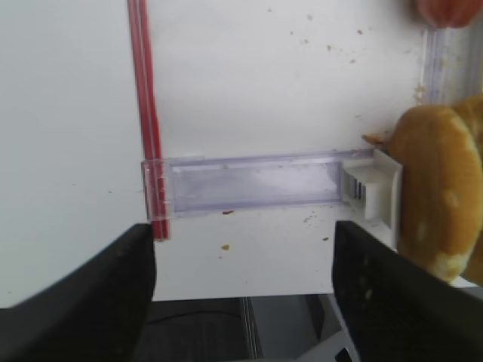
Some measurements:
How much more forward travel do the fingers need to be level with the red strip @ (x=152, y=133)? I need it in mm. 113 mm
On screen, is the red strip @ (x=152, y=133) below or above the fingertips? above
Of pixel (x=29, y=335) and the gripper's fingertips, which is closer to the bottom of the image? pixel (x=29, y=335)
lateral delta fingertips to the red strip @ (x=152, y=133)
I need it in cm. 5.4 cm to the left
